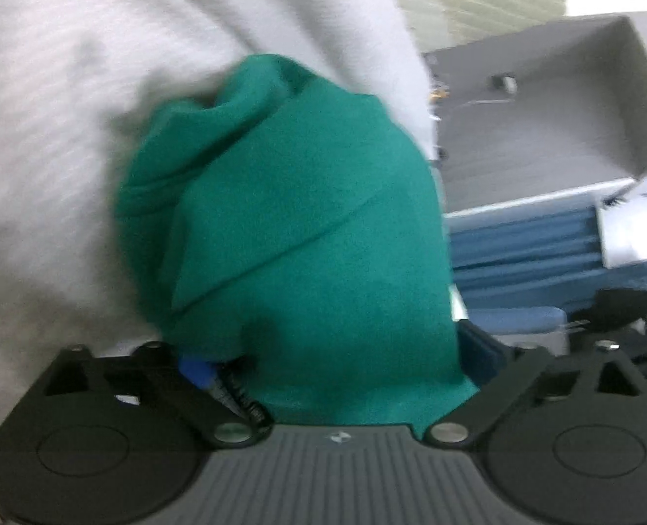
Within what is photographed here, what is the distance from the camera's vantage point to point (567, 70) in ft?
3.314

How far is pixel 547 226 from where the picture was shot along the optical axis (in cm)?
182.7

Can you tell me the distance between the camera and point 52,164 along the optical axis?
0.093 metres

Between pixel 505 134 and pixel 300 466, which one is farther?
pixel 505 134

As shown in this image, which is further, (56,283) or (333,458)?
(56,283)

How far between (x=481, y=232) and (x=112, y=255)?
2128mm

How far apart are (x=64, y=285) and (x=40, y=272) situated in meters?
0.011

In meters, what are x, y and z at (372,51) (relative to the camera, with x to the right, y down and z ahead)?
(0.046, -0.208, 0.316)

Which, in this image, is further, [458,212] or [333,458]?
[458,212]

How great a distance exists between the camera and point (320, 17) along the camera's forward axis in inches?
9.82

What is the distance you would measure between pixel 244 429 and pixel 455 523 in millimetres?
42

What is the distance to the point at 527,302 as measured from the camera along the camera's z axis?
1821 millimetres

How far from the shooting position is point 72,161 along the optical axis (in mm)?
102

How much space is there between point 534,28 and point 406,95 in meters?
0.797

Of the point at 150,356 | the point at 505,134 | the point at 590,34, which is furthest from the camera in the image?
the point at 505,134

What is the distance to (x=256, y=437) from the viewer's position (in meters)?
0.063

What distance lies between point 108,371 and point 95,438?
2.9 centimetres

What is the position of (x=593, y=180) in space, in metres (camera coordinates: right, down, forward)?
(0.978, -0.285, 1.044)

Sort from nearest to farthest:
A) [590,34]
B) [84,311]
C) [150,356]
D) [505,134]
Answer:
1. [150,356]
2. [84,311]
3. [590,34]
4. [505,134]

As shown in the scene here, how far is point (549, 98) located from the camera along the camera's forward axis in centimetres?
109.6

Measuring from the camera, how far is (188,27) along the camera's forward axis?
15.9cm

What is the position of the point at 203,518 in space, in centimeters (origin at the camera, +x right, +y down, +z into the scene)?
(-1.9, 3.9, 4.4)
